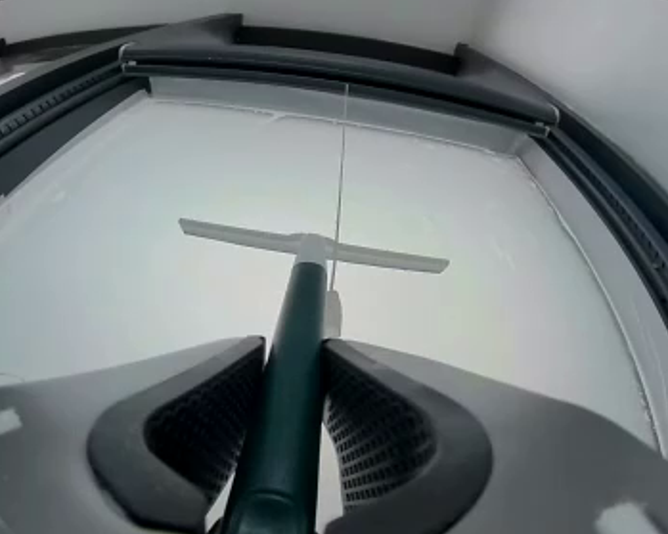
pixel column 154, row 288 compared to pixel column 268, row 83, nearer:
Pixel column 154, row 288.
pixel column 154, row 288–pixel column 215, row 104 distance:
38.7 centimeters.
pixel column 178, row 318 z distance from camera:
20.7 centimeters.
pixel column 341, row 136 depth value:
43.0 centimeters.
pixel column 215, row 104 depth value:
44.0 centimeters.
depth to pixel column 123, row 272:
21.9 centimeters.
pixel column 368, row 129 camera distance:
46.1 centimeters.
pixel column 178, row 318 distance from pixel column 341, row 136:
35.8 centimeters.
